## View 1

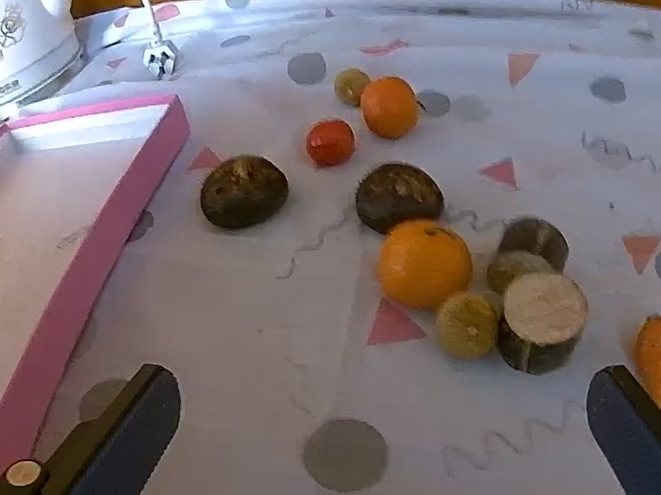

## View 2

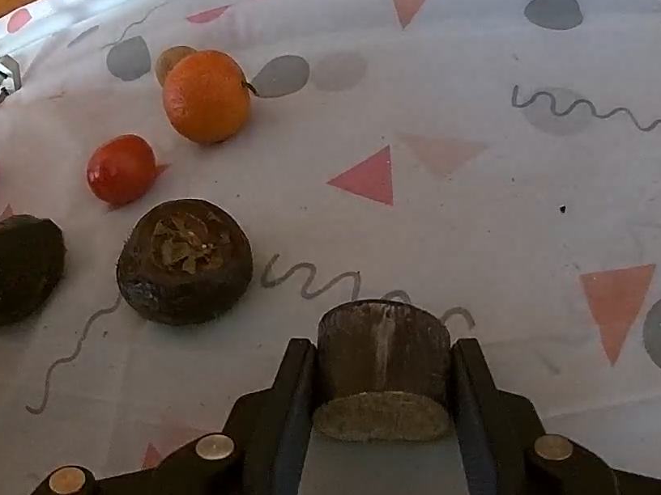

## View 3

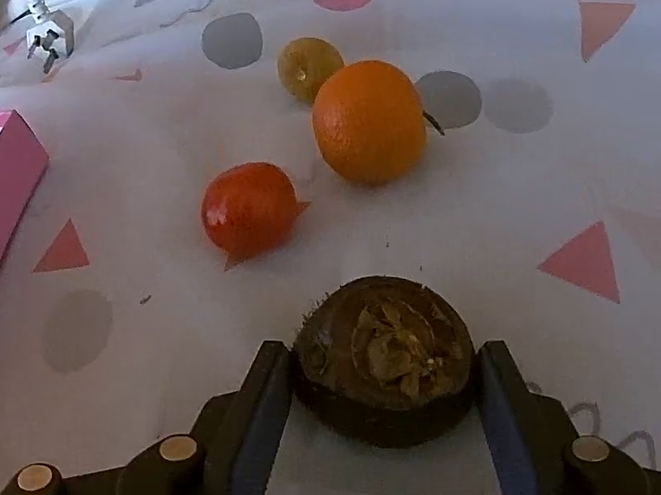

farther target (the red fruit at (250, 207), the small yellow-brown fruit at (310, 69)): the small yellow-brown fruit
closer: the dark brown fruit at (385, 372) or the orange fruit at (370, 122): the dark brown fruit
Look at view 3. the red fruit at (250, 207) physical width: 3 cm
